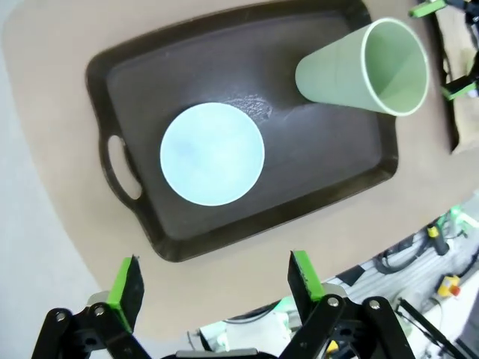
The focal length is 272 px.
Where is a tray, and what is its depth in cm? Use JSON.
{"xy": [329, 156], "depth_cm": 37.7}
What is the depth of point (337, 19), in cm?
31.9
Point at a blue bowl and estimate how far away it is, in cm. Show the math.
Position in the image: (212, 153)
Edges: (159, 154), (264, 154)
Size in the image = 264 - 159 = 105 px
True size: about 11.5 cm
Depth = focal length * true size / size in the image = 272 * 11.5 / 105 = 29.8 cm
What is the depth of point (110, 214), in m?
0.349
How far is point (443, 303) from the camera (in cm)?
74.3
